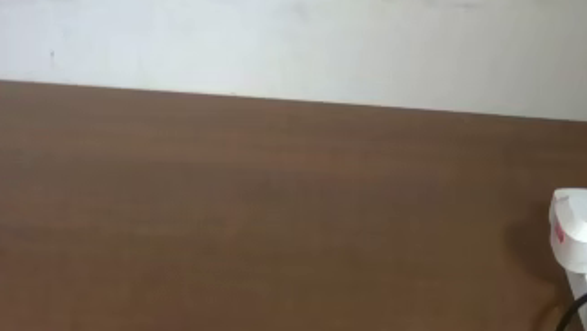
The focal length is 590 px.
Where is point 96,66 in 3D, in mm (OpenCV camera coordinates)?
(-207, -106, 661)

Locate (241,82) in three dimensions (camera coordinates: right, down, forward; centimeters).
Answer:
(-5.4, -8.9, 64.0)

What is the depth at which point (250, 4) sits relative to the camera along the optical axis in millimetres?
597

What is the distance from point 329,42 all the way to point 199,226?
25.8 centimetres

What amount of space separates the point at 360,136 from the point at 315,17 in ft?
0.43

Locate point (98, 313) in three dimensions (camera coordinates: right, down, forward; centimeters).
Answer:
(-11.2, 8.6, 36.0)

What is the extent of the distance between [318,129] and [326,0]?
0.419 ft

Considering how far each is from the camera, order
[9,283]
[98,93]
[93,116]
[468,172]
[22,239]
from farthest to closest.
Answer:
[98,93]
[93,116]
[468,172]
[22,239]
[9,283]

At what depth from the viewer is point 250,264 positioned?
1.296 ft

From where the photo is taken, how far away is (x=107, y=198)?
473mm

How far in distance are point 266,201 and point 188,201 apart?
0.06m

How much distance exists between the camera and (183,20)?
2.030ft

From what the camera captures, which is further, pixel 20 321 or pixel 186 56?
pixel 186 56

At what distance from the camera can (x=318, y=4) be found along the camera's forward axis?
0.58 metres

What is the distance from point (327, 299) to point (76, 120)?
0.35 m

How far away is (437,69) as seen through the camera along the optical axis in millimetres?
591

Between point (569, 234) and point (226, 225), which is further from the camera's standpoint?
point (226, 225)

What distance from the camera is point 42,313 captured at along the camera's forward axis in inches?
14.25

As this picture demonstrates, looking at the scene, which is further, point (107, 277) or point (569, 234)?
point (107, 277)

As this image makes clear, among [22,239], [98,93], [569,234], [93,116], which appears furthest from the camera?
[98,93]

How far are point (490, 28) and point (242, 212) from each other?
30.8cm

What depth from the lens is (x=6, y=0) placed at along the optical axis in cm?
64.4

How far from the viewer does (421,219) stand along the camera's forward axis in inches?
17.19
